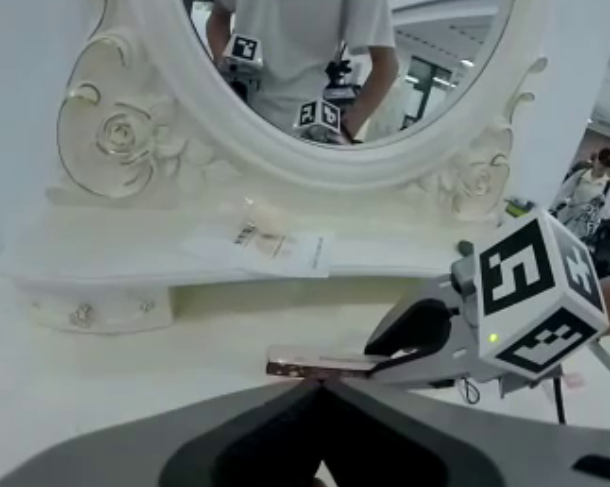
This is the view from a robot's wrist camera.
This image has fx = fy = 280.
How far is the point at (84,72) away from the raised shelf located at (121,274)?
Just about 0.216 meters.
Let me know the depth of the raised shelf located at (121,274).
I'd say 0.234 meters.
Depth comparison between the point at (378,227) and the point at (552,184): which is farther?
The point at (552,184), I'd say.
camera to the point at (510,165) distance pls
It's roughly 0.424 meters from the lens.
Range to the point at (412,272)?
Looks like 0.337 meters.
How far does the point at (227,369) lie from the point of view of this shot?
Roughly 0.276 meters.
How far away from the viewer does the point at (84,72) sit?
I'd say 0.229 meters.
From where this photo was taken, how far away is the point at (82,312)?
Estimated at 0.241 meters.
